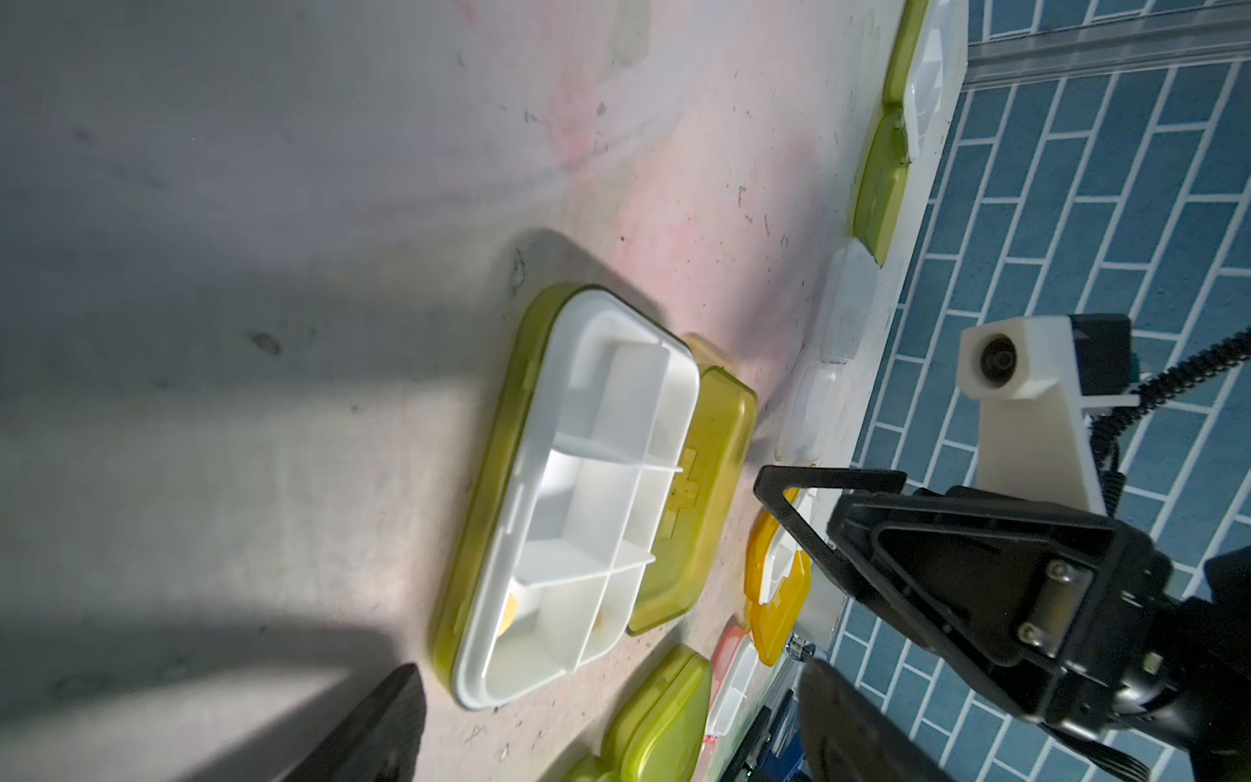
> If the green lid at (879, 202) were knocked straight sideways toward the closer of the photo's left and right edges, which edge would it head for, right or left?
right
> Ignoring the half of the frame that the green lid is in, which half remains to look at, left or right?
left
